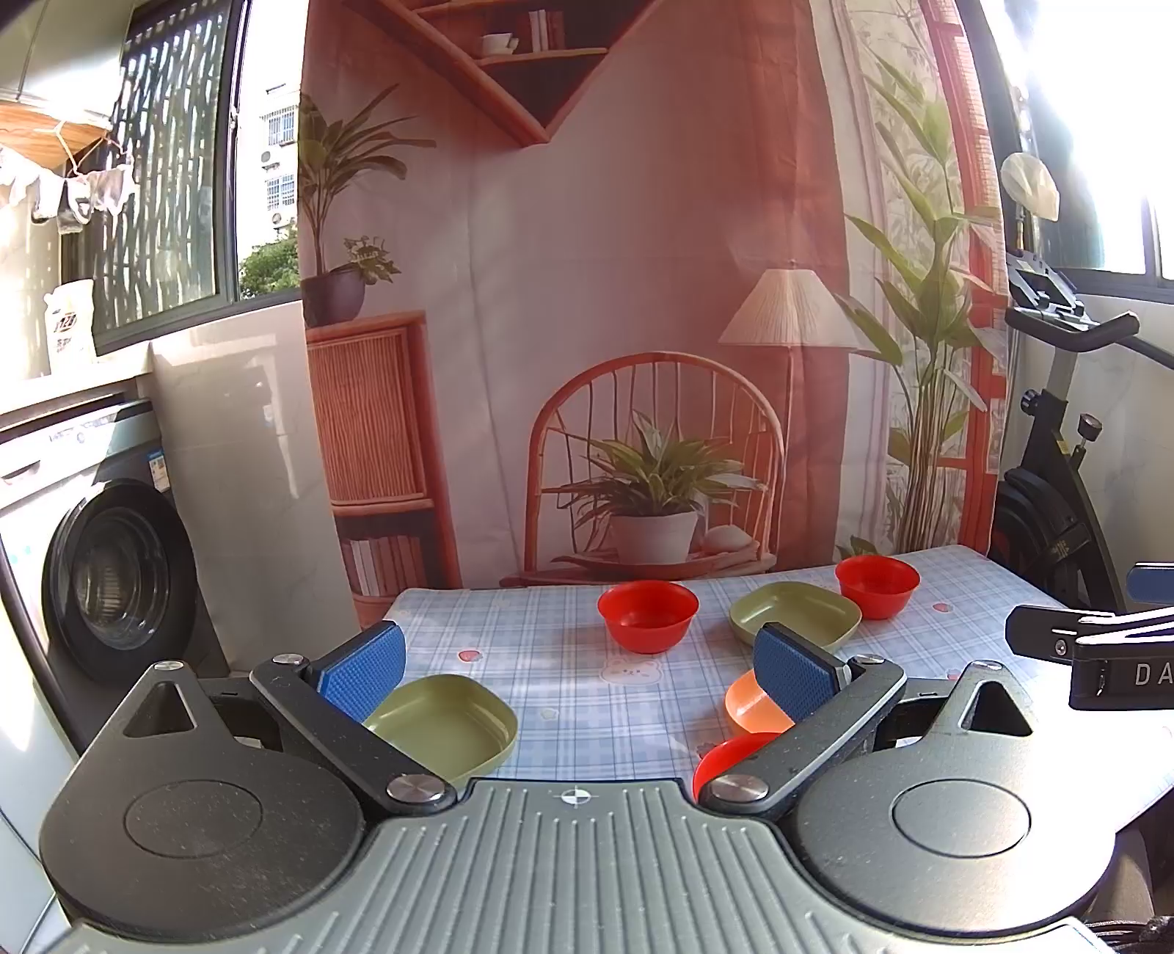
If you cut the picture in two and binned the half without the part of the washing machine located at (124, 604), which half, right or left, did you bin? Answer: right
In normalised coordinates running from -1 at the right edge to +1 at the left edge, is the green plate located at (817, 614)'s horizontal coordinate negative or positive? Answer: negative
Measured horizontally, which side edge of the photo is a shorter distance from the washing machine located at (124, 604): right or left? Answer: left
